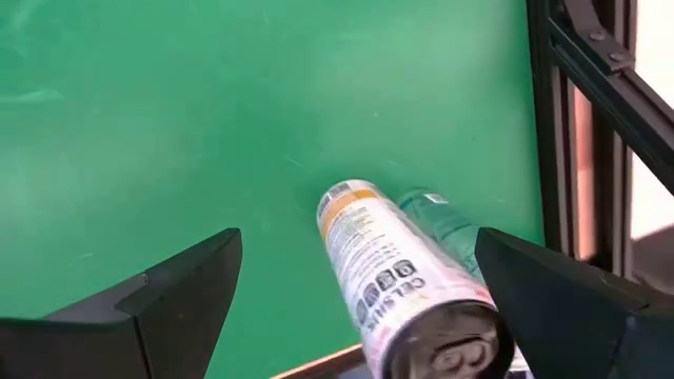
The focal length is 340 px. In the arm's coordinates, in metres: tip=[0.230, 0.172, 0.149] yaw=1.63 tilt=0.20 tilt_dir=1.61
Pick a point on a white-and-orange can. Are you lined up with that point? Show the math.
White-and-orange can: pixel (384, 267)
Going straight down, the gripper lands at: (309, 139)
Offset right in the picture ≈ 0.022 m
Offset up in the picture ≈ -0.038 m
Picture right, in the arm's axes = (cos(yaw), sin(yaw)) = (cos(1.63), sin(1.63)) = (-0.059, 0.998)
Picture up, in the arm's axes = (-sin(yaw), cos(yaw)) = (-0.998, -0.059)
Move = offset right · picture right + offset up · picture up = 0.022 · (-0.059, 0.998) + (-0.038) · (-0.998, -0.059) = (0.037, 0.024) m
Goal = tip + move = (0.230, 0.172) + (0.037, 0.024) = (0.267, 0.196) m
Distance to move = √(0.037² + 0.024²) = 0.044 m
Lined up (within 0.02 m)? 0.044 ≥ 0.02, so no
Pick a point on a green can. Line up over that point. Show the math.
Green can: pixel (442, 215)
Going straight down, the gripper lands at: (309, 139)
Offset right in the picture ≈ 0.094 m
Offset up in the picture ≈ -0.054 m
Picture right, in the arm's axes = (cos(yaw), sin(yaw)) = (cos(1.63), sin(1.63)) = (-0.059, 0.998)
Picture up, in the arm's axes = (-sin(yaw), cos(yaw)) = (-0.998, -0.059)
Move = offset right · picture right + offset up · picture up = 0.094 · (-0.059, 0.998) + (-0.054) · (-0.998, -0.059) = (0.048, 0.097) m
Goal = tip + move = (0.230, 0.172) + (0.048, 0.097) = (0.278, 0.269) m
Distance to move = √(0.048² + 0.097²) = 0.108 m
Already lined up (within 0.02 m)? 0.108 ≥ 0.02, so no
